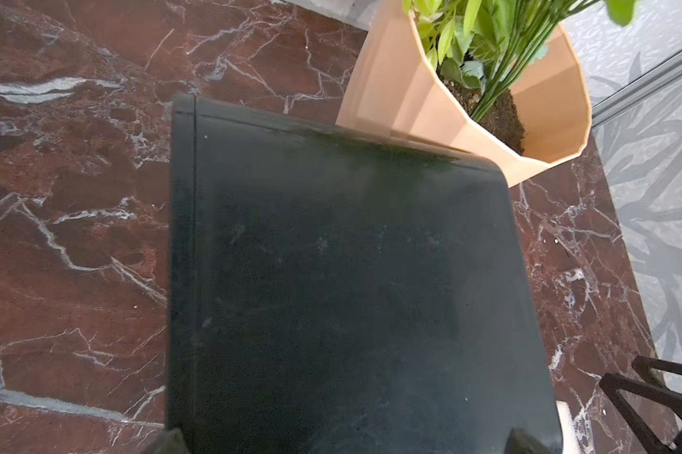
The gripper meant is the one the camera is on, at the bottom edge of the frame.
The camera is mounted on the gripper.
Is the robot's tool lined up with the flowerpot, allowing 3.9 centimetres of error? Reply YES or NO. NO.
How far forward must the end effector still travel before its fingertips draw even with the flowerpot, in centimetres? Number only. 19.4
